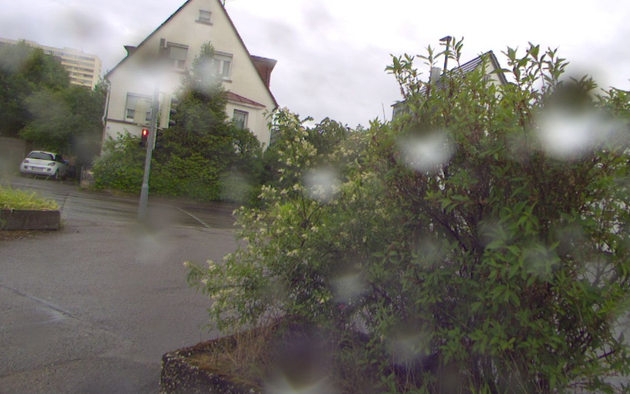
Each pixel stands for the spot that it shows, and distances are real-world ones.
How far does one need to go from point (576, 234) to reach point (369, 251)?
5.07 ft

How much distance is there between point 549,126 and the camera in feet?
6.52

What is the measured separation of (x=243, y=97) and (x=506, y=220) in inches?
1077

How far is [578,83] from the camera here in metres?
2.02

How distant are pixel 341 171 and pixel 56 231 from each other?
7.63 meters

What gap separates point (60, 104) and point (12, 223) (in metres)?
25.4

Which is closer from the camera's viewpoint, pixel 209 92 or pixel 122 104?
pixel 209 92

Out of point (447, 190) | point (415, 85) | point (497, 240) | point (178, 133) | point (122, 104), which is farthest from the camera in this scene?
point (122, 104)

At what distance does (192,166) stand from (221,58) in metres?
6.74

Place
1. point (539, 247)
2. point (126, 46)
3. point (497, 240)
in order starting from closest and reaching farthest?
point (539, 247) < point (497, 240) < point (126, 46)

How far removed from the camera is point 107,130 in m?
27.2

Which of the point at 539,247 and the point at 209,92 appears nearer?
the point at 539,247

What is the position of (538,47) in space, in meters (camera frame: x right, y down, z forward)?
(0.92, -0.59, 2.05)

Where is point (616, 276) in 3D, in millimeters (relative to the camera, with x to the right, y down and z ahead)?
(1304, 330, 2137)

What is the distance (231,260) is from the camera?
8.27 meters

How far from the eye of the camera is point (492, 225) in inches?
84.1

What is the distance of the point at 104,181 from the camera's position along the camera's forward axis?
24.3 metres

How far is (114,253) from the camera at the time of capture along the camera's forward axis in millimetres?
7844

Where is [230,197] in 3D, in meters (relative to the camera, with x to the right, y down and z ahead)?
(-3.95, 0.03, 25.33)

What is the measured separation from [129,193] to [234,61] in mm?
8741

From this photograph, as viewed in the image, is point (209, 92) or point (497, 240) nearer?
point (497, 240)

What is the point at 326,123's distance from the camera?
40958 mm

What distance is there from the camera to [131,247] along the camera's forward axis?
8.56m
